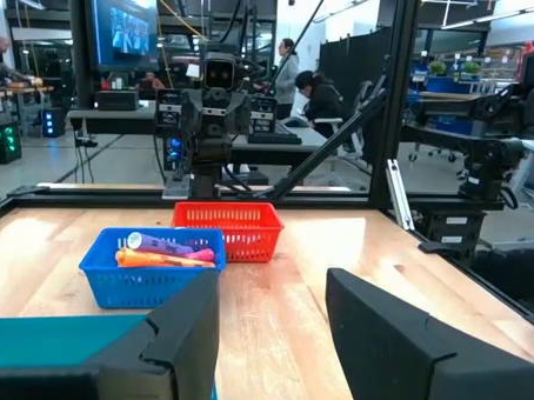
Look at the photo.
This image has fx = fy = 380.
Right or left: which way to slide the gripper toward the orange marker seen at [132, 259]?
left

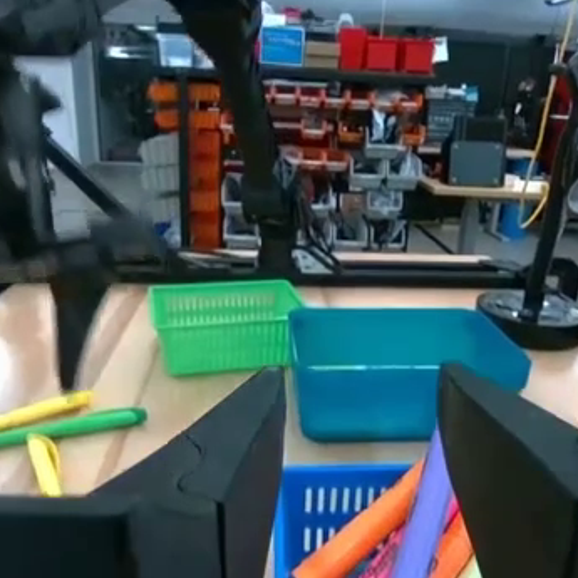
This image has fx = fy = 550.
Right or left: which way to slide the gripper toward the blue basket seen at [371, 354]?
right

